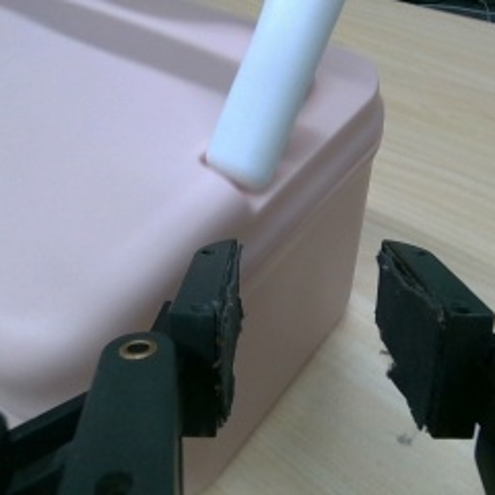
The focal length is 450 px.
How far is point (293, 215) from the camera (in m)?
0.136
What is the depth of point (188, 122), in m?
0.140
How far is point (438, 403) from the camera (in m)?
0.076
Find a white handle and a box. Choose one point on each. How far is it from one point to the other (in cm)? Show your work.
White handle: at (295, 21), depth: about 10.9 cm
Box: at (31, 201), depth: about 12.3 cm
Offset across the image: about 8.4 cm
Depth offset = 12.3 - 10.9 = 1.4 cm
Straight-line distance = sqrt(offset across the image^2 + depth offset^2) = sqrt(8.4^2 + 1.4^2) = 8.5 cm
